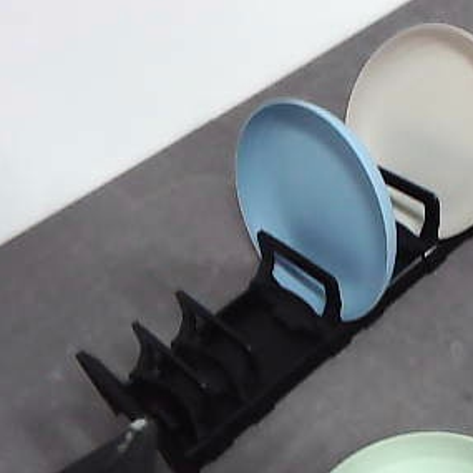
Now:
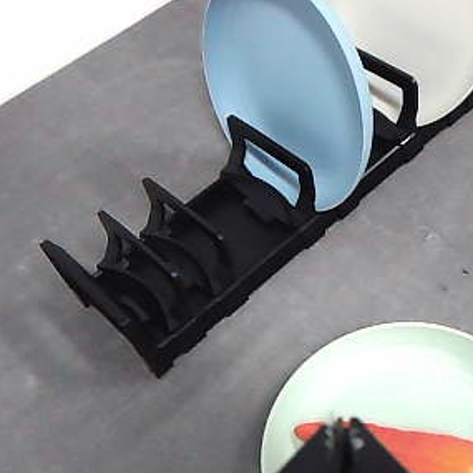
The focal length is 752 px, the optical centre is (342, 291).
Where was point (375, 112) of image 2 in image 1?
[399, 225]
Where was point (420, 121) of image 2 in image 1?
[442, 234]
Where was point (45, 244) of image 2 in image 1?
[80, 355]
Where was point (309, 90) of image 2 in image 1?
[335, 207]
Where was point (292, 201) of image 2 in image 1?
[319, 311]
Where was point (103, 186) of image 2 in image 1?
[138, 296]
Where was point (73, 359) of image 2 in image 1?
hidden
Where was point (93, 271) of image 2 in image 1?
[125, 380]
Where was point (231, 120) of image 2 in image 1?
[261, 235]
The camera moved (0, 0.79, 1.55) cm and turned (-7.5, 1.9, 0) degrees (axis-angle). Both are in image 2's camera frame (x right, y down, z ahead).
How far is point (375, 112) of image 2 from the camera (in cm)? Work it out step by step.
In image 1: (399, 225)
Lens distortion: small
Corrected for the turn = (399, 225) rotated by (7.5, -1.9, 0) degrees = (375, 124)
Parallax in y = 124 − 112 = 12 px
Pixels from centre = 124 − 291 = -167 px
Depth = (focal length × move down − pixels from centre × move ahead) ÷ parallax = (752 × 0.79 − (-167) × 1.55) ÷ 12 = (594.08 − (-258.85)) ÷ 12 = 852.93 ÷ 12 = 71.1 cm
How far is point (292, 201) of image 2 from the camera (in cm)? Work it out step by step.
In image 1: (319, 311)
Lens distortion: small
Corrected for the turn = (319, 311) rotated by (7.5, -1.9, 0) degrees = (294, 212)
Parallax in y = 212 − 201 = 11 px
Pixels from centre = 212 − 291 = -79 px
Depth = (focal length × move down − pixels from centre × move ahead) ÷ parallax = (752 × 0.79 − (-79) × 1.55) ÷ 11 = (594.08 − (-122.45)) ÷ 11 = 716.53 ÷ 11 = 65.1 cm
